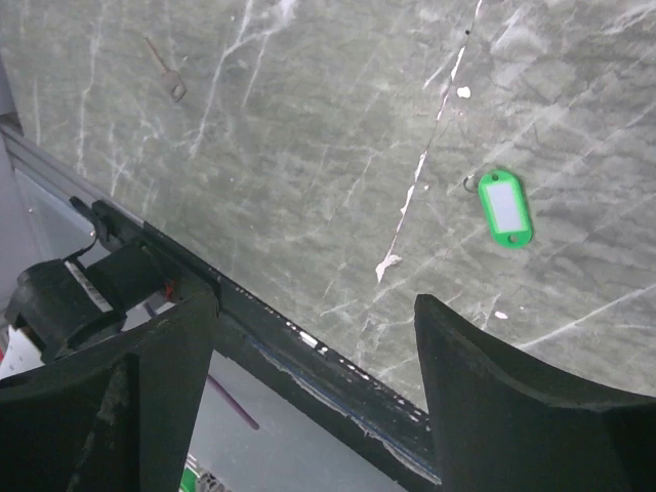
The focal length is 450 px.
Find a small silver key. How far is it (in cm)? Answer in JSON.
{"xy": [170, 79], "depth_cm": 35.9}
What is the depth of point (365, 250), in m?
0.329
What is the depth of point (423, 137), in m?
0.261
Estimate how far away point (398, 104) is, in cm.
26.0
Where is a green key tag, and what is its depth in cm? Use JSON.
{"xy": [499, 187], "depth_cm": 24.4}
